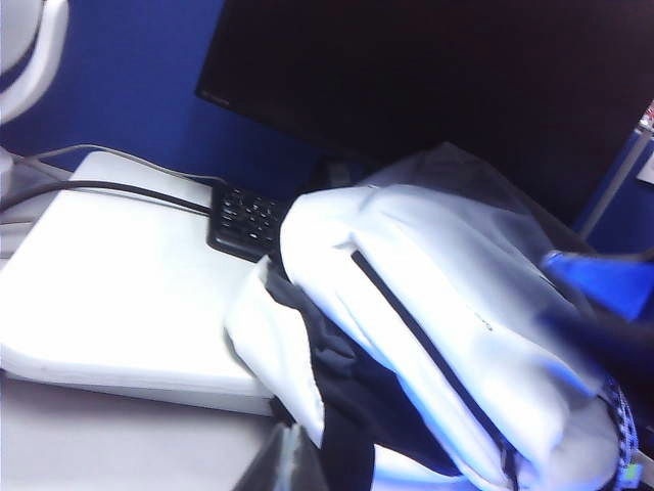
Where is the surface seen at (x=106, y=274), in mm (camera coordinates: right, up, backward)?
(-182, -22, -371)

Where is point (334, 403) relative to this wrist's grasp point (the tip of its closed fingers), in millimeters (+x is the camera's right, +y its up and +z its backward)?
(9, -65, -211)

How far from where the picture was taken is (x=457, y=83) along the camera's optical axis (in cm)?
59.2

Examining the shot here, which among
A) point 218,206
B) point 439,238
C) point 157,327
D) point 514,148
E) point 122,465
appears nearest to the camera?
point 122,465

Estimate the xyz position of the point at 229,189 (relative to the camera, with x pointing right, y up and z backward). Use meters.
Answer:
(-0.140, 0.075, -0.612)

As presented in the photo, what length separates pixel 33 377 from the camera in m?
0.274

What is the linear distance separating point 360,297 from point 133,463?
18.0 cm

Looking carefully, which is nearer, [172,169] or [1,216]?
[1,216]

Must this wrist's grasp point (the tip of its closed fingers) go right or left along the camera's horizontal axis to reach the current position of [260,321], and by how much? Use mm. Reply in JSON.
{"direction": "left", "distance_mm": 44}

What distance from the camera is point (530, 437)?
307mm

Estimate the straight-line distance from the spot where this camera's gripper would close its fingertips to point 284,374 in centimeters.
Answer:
21.1

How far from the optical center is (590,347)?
286mm

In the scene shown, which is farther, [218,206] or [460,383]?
[218,206]

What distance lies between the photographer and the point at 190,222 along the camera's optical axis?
53.2 cm

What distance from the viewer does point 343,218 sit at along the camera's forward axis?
0.410 metres

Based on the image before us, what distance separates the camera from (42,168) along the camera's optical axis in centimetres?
60.6

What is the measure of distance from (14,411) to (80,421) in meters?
0.038

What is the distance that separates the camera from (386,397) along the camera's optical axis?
316mm

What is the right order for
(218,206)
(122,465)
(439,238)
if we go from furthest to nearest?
(218,206), (439,238), (122,465)

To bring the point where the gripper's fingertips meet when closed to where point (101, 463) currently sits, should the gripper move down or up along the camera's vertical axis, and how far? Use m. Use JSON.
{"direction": "down", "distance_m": 0.093}

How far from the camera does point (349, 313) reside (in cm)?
32.2

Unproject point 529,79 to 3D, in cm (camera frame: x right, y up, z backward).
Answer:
(25.3, 21.9, -60.9)

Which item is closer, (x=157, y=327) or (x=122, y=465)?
(x=122, y=465)

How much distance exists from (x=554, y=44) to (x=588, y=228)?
0.489 metres

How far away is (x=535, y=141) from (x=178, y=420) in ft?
1.885

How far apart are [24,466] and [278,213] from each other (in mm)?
394

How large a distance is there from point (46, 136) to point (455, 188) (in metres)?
0.539
